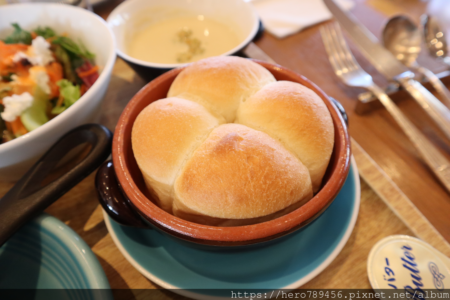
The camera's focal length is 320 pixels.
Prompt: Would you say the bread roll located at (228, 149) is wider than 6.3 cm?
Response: Yes.

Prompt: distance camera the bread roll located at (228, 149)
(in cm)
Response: 17.5

